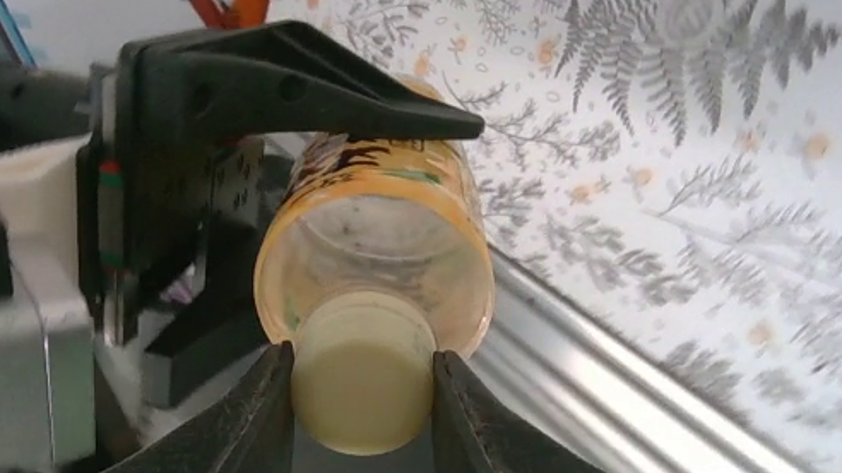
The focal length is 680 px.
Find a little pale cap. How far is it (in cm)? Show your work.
Position in the image: (363, 348)
Edge pixels: (358, 455), (367, 292)
Size in the image = sqrt((367 - 358)^2 + (455 - 292)^2) = 163 px
True size: about 3.4 cm
Depth = focal length * true size / size in the image = 680 * 3.4 / 163 = 14.2 cm
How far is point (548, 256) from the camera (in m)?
0.444
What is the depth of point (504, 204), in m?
0.471
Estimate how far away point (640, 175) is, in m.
0.391
